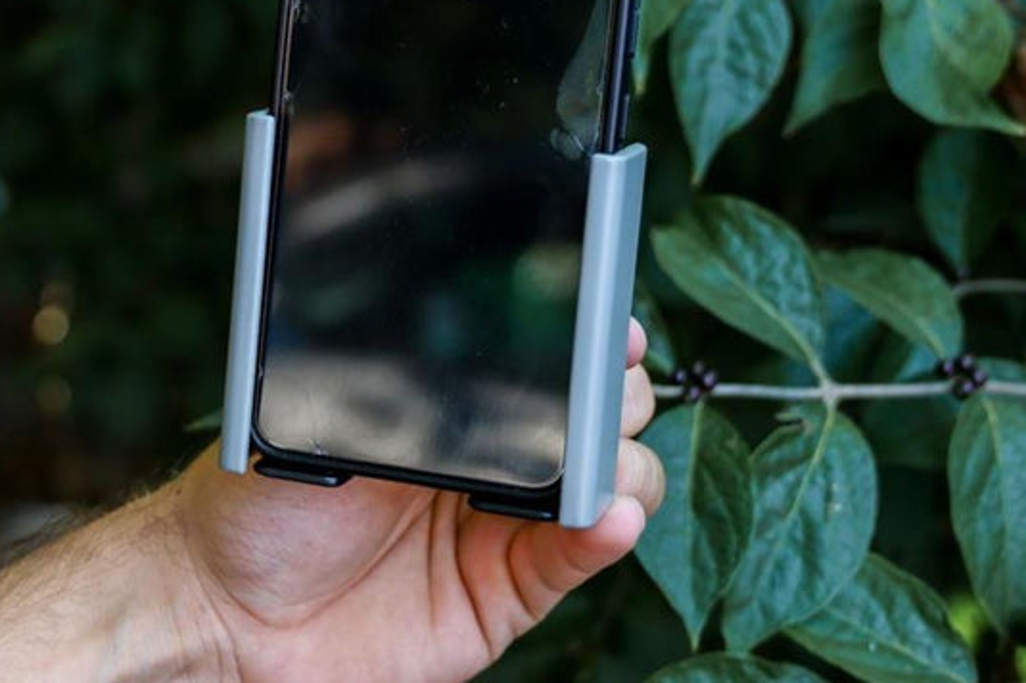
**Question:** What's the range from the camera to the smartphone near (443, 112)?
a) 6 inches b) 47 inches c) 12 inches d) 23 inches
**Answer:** d

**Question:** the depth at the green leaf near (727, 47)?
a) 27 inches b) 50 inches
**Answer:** a

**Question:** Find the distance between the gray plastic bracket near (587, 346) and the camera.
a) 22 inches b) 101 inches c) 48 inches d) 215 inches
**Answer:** a

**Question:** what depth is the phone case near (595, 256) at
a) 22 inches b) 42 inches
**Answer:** a

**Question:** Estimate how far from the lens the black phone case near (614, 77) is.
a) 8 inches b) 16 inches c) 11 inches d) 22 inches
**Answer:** d

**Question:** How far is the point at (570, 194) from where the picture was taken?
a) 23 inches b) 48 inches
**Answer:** a

